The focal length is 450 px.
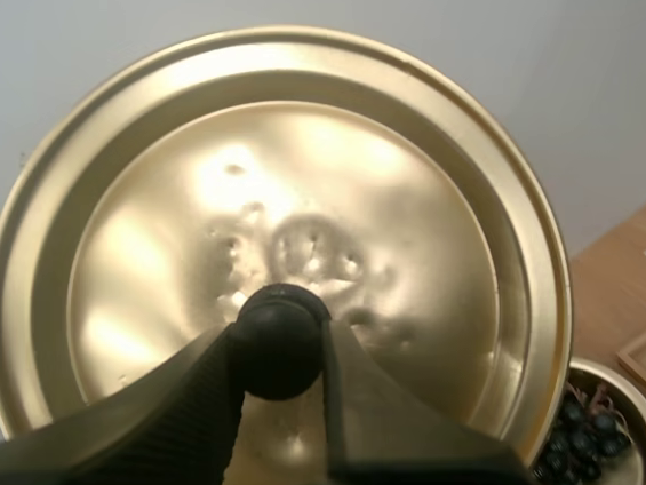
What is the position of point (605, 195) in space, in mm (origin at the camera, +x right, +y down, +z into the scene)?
(361, -61, 554)

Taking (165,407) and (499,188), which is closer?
(165,407)

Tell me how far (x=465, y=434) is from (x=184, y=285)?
0.343 feet

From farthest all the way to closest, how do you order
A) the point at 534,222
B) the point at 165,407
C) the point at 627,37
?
the point at 627,37 > the point at 534,222 > the point at 165,407

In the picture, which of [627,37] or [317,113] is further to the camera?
[627,37]

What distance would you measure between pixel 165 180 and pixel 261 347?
63mm

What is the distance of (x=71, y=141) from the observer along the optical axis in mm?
135

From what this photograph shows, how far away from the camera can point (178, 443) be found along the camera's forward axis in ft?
0.272

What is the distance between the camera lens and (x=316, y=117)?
5.58 inches

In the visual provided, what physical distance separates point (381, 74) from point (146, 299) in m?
0.101

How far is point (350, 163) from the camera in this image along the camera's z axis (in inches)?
5.57

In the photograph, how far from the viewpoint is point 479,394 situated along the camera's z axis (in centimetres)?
13.7

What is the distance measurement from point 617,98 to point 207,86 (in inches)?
20.11

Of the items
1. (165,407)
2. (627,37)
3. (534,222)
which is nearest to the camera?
(165,407)

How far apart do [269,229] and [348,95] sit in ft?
0.158

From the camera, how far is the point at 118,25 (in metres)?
0.308

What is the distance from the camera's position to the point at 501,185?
13.0cm

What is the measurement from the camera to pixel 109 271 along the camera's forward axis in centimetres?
14.3

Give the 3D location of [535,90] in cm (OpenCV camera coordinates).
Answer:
(21.5, -15.4, 44.1)

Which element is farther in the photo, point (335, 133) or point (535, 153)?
point (535, 153)

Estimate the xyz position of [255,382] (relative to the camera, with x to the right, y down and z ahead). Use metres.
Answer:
(-0.018, 0.038, 0.120)

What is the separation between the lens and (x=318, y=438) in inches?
5.20
